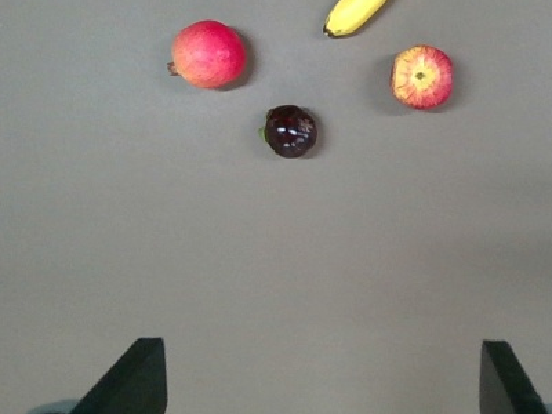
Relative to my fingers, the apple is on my right.
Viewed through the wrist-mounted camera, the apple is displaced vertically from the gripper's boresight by 120 mm up.
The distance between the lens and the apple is 567 mm.
